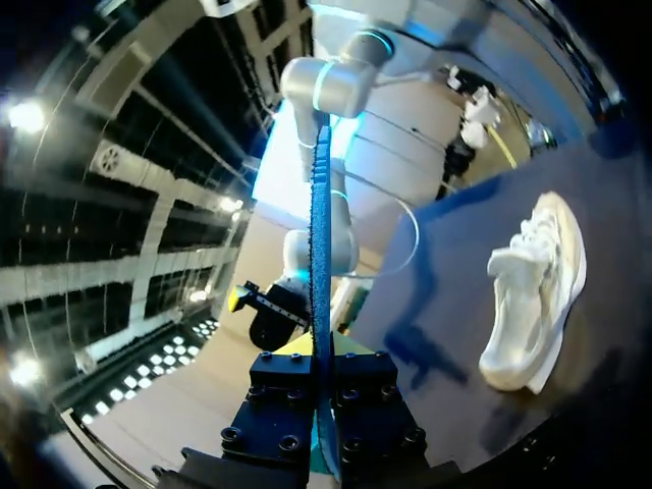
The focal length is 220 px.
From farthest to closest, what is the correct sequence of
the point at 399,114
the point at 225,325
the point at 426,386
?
the point at 225,325 → the point at 399,114 → the point at 426,386

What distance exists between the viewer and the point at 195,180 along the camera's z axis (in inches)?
161.50

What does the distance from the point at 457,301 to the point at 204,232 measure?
5.942m

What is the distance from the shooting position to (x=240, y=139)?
476.7 centimetres

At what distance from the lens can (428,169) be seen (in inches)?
82.41

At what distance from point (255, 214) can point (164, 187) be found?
9.205ft

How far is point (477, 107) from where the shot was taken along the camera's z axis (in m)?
1.392

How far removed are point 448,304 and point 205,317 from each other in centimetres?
742.8

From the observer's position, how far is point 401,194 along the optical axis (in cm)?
217.6

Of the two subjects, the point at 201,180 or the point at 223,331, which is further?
the point at 201,180

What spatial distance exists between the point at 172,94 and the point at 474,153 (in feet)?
15.416

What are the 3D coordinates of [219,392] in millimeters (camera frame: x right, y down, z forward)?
(-1032, 1417, 1599)

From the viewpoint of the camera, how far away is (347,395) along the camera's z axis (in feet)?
0.203

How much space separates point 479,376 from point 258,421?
1.250 ft

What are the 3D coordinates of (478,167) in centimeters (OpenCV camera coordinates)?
(151.8, -80.6, 160.8)

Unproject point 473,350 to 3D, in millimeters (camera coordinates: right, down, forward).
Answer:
(275, 187, 294)

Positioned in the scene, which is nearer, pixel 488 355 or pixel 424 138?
pixel 488 355

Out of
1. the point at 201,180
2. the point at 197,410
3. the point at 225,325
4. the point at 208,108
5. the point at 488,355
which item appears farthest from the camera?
the point at 201,180

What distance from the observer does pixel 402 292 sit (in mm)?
703

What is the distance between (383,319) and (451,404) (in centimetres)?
48.6

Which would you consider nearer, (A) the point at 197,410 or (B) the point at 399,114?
(A) the point at 197,410

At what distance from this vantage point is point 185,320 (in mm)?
5589

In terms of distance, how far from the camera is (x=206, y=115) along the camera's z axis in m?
3.404
